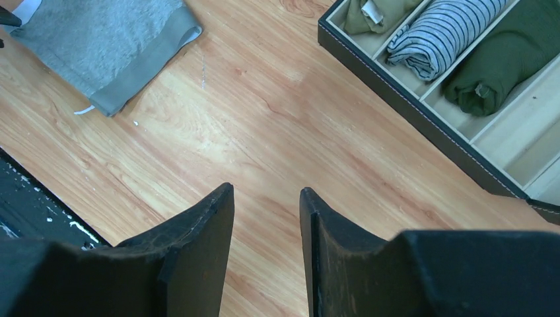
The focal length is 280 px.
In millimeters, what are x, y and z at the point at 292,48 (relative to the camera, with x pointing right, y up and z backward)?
(17, 124, -324)

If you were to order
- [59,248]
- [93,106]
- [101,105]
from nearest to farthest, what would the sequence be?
[59,248] → [101,105] → [93,106]

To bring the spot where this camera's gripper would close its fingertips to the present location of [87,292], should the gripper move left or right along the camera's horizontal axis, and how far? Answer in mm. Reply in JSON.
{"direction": "left", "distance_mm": 22}

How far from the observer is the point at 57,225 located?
0.35 metres

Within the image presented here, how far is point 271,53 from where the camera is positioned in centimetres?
32.7

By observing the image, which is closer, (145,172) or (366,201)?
(366,201)

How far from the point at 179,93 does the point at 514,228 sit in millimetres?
394

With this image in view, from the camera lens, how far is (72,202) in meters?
0.35

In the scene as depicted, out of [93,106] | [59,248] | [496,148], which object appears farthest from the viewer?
[93,106]

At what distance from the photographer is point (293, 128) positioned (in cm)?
32.1

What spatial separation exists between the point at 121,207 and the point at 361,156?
0.29m

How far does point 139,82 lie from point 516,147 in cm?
42.0

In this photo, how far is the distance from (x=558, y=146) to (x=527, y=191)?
5.1cm

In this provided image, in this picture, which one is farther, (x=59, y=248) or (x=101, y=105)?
(x=101, y=105)

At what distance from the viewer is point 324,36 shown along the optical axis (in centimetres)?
29.3

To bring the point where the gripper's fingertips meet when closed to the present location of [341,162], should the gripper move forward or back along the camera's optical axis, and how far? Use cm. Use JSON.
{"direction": "forward", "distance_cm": 16.4}

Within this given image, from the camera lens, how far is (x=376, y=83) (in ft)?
0.94

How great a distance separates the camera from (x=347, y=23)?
0.954 ft

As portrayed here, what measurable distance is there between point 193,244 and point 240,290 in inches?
10.82

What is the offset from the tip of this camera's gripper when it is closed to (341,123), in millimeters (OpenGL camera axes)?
(77, 55, -165)

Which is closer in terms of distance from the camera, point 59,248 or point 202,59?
point 59,248

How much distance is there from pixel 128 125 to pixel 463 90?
1.201ft

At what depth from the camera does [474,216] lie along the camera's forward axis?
29.4 centimetres

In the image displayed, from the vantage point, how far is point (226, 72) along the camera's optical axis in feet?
1.09

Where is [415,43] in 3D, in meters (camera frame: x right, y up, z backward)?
(0.123, 0.101, -0.251)

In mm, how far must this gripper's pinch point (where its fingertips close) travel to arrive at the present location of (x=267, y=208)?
176

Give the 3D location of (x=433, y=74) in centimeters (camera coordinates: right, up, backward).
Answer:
(14.6, 7.6, -26.2)
